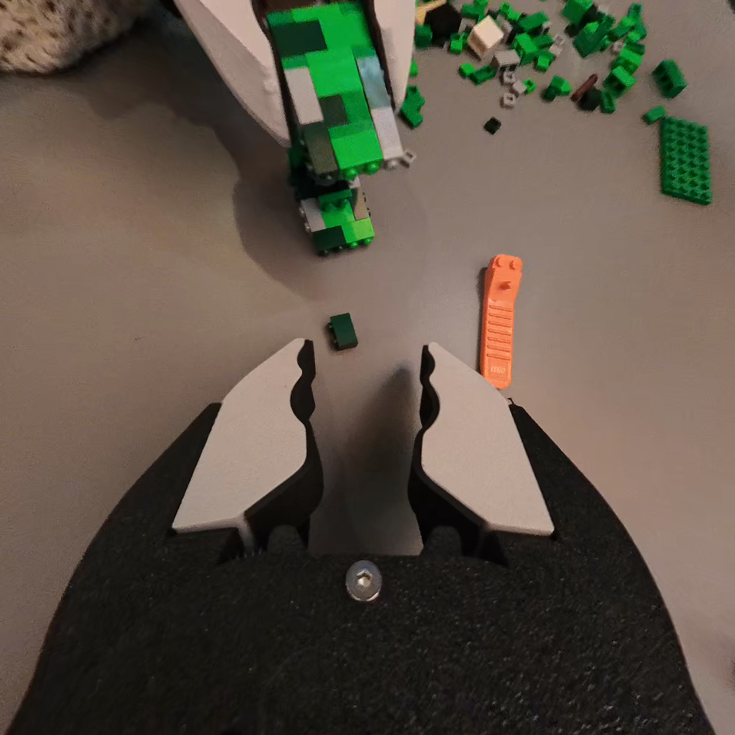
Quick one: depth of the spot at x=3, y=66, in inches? 6.5 in
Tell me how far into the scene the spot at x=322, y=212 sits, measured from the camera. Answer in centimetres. 15.4 cm
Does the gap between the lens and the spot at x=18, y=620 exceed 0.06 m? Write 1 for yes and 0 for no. 1
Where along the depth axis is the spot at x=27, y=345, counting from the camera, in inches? 5.5 in
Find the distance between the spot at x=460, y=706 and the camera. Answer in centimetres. 3.8 cm
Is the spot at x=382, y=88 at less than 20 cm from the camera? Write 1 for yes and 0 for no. 1
